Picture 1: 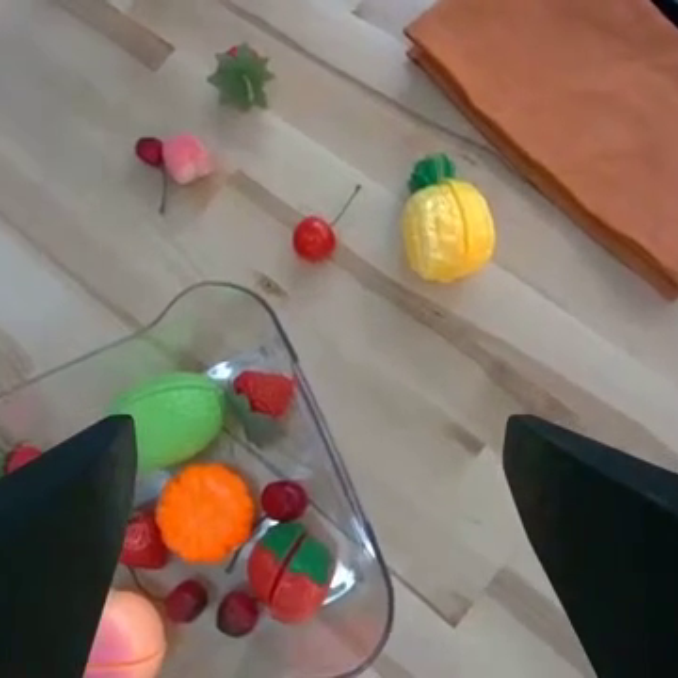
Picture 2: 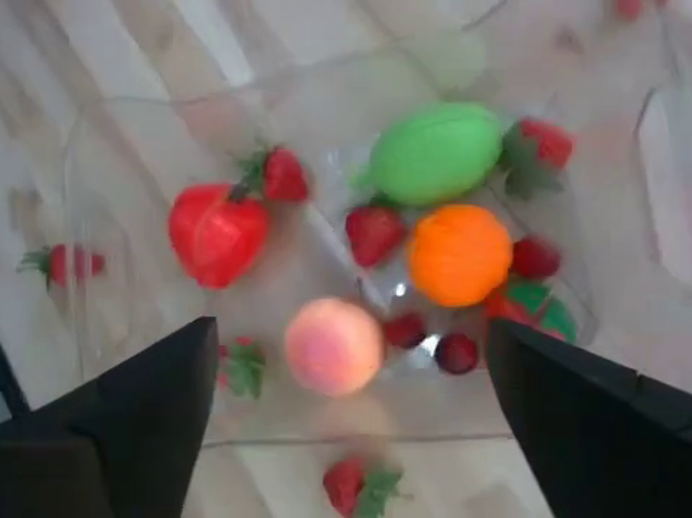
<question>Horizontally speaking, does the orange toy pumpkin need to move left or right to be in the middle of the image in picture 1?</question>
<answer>right</answer>
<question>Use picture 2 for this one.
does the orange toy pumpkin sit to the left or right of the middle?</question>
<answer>right</answer>
